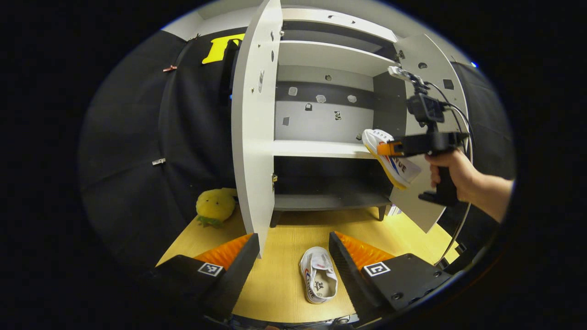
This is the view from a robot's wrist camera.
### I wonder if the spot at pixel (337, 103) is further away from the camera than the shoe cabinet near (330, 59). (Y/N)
Y

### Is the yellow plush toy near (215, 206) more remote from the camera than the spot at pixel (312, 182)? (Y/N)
N

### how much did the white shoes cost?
i can't tell the price of the shoes from a photo.

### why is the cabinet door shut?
it isn't, it's open

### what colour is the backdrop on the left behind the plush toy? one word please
black

